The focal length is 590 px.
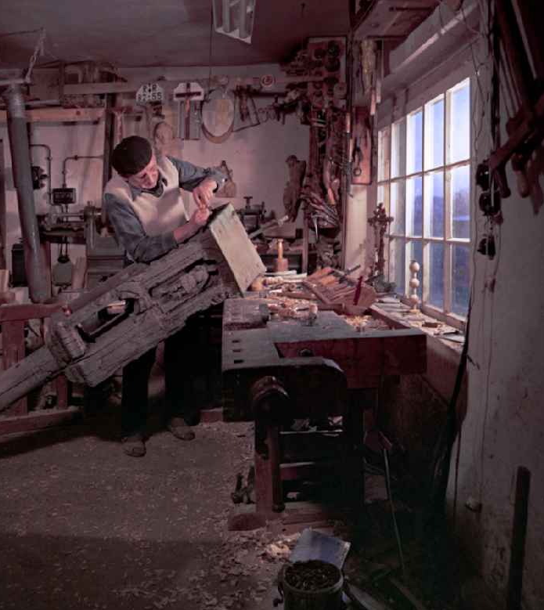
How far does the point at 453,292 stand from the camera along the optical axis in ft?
11.6

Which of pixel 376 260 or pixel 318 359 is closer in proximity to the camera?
pixel 318 359

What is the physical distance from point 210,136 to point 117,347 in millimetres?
4556

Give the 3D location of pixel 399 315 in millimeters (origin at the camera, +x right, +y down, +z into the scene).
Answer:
(815, 66, 3800)

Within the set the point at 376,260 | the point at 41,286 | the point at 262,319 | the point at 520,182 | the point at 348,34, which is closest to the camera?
the point at 520,182

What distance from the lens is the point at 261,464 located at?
114 inches

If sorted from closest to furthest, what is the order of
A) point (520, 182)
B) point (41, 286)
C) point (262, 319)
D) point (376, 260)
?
point (520, 182), point (262, 319), point (376, 260), point (41, 286)

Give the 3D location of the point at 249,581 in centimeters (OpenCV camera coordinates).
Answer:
(-10, 122, 259)

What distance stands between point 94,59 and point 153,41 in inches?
46.3

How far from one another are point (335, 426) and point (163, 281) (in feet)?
5.11

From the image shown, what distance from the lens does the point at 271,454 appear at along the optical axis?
9.24ft

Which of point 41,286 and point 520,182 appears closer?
point 520,182

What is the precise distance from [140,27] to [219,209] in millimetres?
3587

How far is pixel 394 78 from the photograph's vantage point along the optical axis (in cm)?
411

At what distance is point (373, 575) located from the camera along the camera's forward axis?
8.17ft

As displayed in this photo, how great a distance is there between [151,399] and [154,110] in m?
4.06

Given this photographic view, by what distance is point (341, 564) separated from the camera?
2.33 m

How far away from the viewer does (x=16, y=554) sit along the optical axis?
2.86 meters

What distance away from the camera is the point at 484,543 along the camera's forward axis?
229 cm

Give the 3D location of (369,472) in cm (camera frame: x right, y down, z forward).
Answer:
(60, 103, 365)

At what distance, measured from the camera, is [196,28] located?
659cm

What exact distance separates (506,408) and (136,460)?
273 cm

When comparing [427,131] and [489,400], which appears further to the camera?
[427,131]
